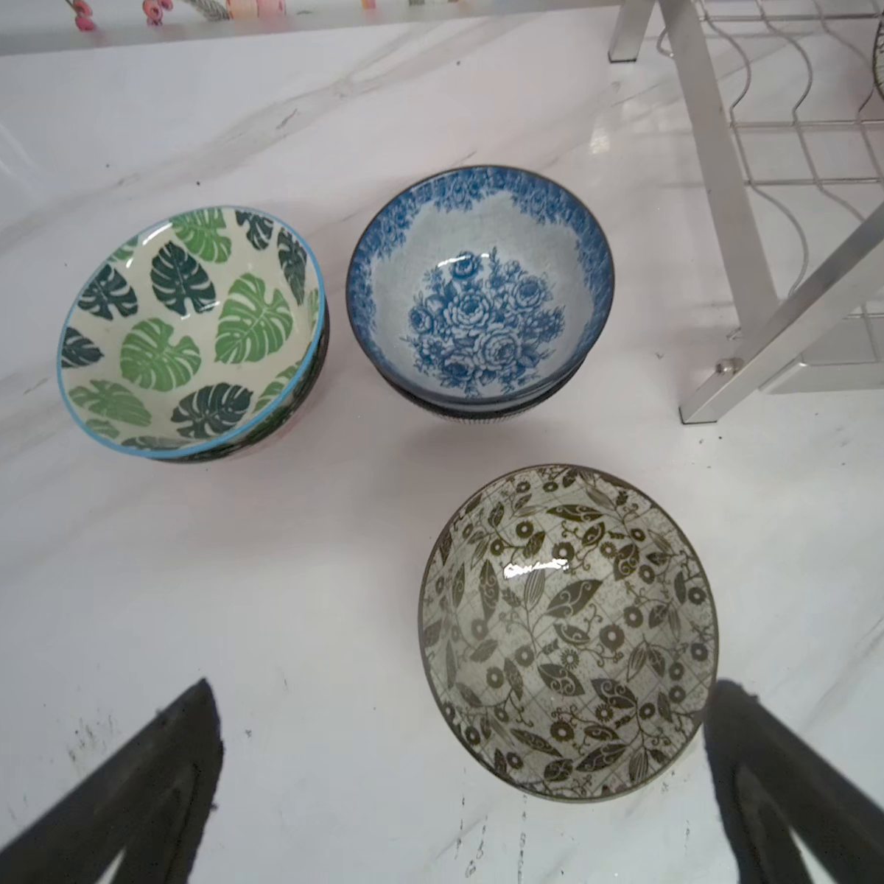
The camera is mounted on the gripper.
1. Tell me which way, left or right, the TCP should go for the green-leaf bowl near column 191, row 329.
Left
2. How far are the gripper fingertips from the black-and-white floral bowl near column 567, row 635?
Roughly 14.6 cm
3. you're the gripper. is the blue-and-white bowl near column 480, row 287 less than 40 cm from your fingertips?
Yes
4. Along the tool's pointing axis, how far past the tip is the green-leaf bowl near column 191, row 329?
Roughly 19.5 cm
